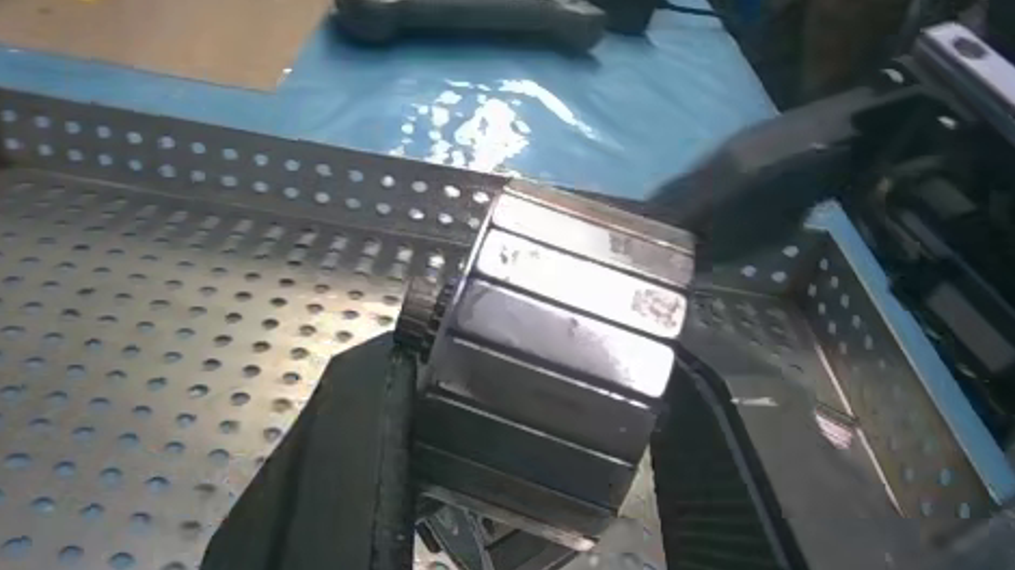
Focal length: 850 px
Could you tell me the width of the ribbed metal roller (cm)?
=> About 2.4 cm across.
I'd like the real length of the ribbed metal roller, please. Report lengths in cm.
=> around 4.9 cm
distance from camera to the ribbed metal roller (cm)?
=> 8.6 cm, roughly.
